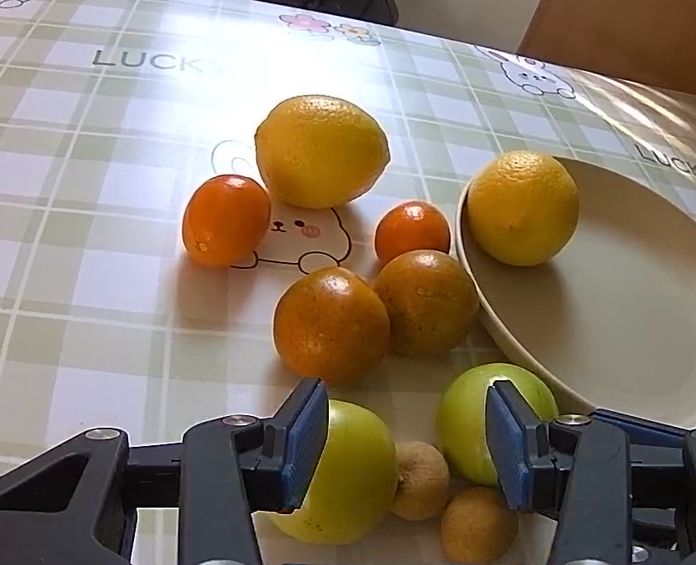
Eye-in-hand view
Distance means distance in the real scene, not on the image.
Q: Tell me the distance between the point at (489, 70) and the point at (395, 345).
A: 0.319 m
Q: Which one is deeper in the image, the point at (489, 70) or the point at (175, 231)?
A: The point at (489, 70)
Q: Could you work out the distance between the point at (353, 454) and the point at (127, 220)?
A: 0.156 m
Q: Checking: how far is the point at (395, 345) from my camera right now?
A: 0.245 m
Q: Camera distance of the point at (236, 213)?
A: 0.247 m
